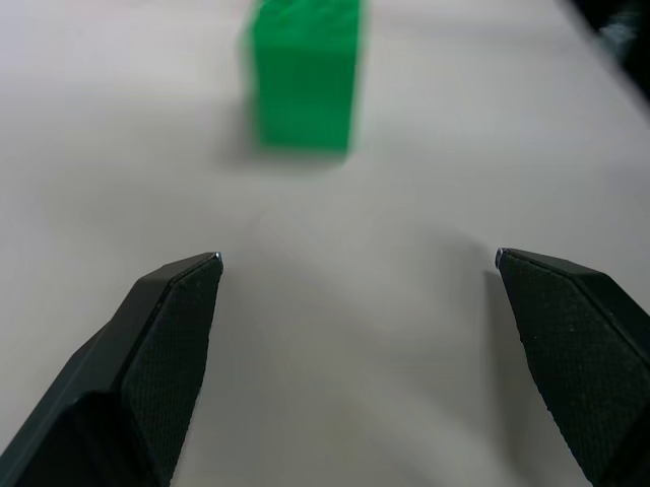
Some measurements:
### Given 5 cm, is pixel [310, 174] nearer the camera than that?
no

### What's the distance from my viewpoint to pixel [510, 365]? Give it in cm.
approximately 9.0 cm

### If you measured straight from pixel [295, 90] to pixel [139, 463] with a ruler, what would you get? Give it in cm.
approximately 9.4 cm

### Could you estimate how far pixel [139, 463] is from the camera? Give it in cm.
approximately 6.1 cm

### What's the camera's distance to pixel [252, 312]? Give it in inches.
approximately 3.7 in

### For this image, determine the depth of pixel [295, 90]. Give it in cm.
approximately 11.1 cm

